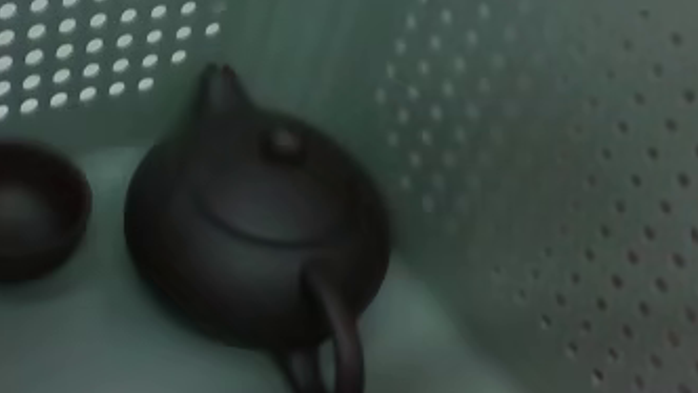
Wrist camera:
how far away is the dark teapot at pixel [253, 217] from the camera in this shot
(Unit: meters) Depth: 0.372 meters.
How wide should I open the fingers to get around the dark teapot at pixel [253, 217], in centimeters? 8.1 centimeters or so.
